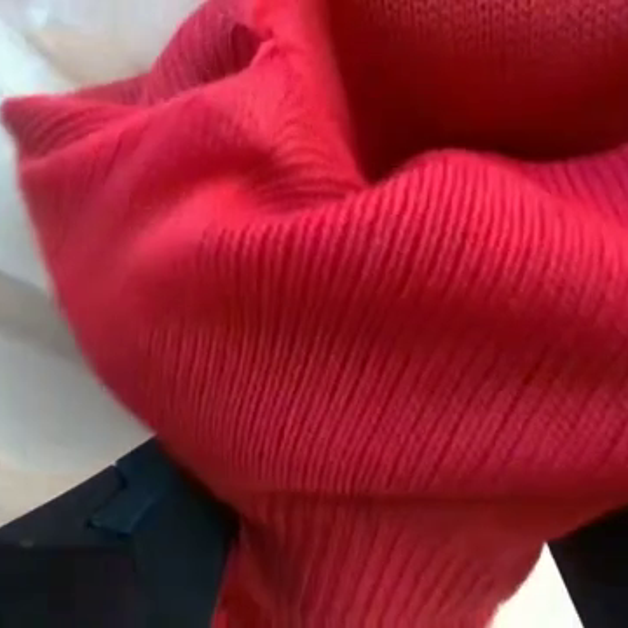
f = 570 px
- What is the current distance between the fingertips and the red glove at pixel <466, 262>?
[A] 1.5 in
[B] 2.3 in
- [B] 2.3 in
